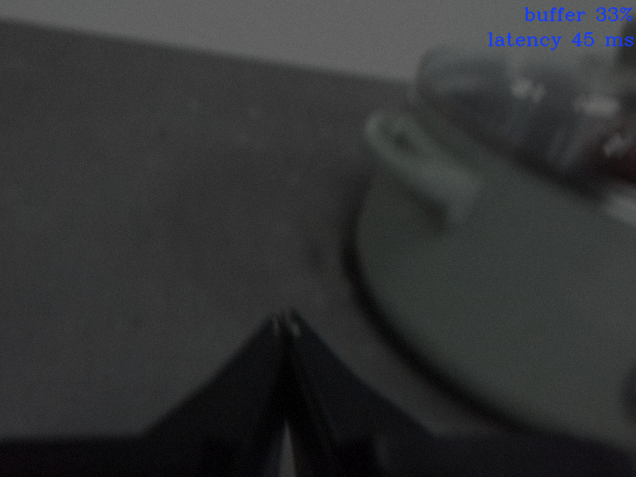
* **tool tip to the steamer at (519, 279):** 15.6 cm.
